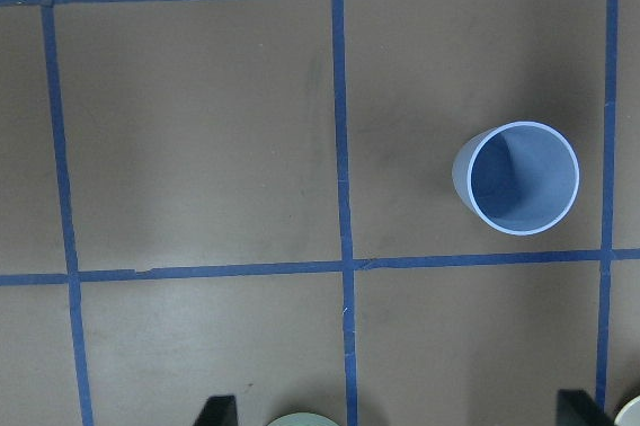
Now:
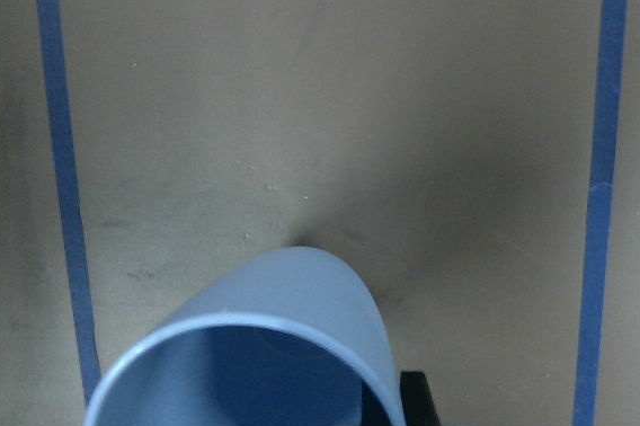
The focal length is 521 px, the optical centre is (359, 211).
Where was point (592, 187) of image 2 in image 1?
[606, 104]
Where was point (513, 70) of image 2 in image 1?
[567, 47]
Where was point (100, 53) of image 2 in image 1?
[364, 41]
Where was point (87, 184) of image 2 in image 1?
[351, 110]
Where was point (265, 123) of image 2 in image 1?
[446, 75]
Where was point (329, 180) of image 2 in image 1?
[478, 104]
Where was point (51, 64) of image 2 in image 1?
[337, 47]
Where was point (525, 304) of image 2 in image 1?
hidden
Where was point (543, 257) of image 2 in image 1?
[584, 140]
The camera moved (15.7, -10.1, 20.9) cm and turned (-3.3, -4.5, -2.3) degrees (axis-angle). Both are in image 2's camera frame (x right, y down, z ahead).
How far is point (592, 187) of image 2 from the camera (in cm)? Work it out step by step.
Same point in image 1: (606, 104)
Lens distortion: small
Corrected for the turn = (606, 104) rotated by (3.3, 4.5, 2.3) degrees = (667, 78)
Disparity in y = 78 - 187 = -109 px
Pixels from centre = 78 - 211 = -133 px
Depth = (focal length * move down - pixels from centre * move ahead) / disparity = (521 * (-10.1) - (-133) * 20.9) / (-109) = (-5262.1 - (-2779.7)) / (-109) = -2482.4 / (-109) = 22.8 cm
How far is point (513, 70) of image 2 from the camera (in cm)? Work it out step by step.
Same point in image 1: (567, 47)
Lens distortion: small
Corrected for the turn = (567, 47) rotated by (3.3, 4.5, 2.3) degrees = (628, 17)
Disparity in x = 628 - 513 = 115 px
Pixels from centre = 628 - 359 = 269 px
Depth = (focal length * move right - pixels from centre * move ahead) / disparity = (521 * 15.7 - 269 * 20.9) / 115 = (8179.7 - 5622.1) / 115 = 2557.6 / 115 = 22.2 cm
